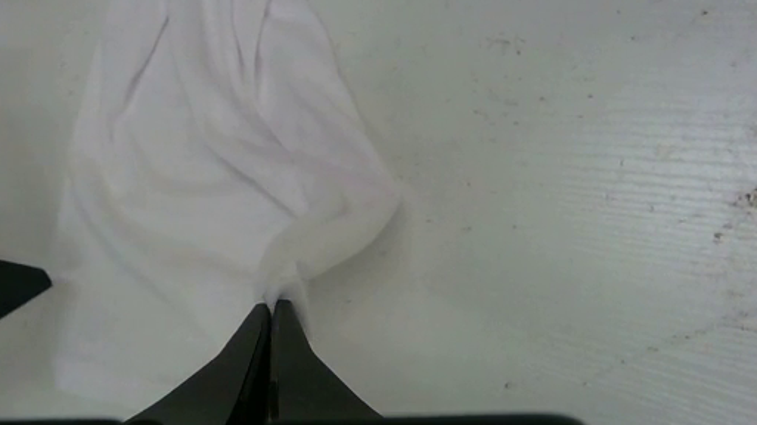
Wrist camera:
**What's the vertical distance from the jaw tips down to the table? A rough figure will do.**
5in

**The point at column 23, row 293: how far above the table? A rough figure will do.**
2in

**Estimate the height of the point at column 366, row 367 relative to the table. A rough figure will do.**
0in

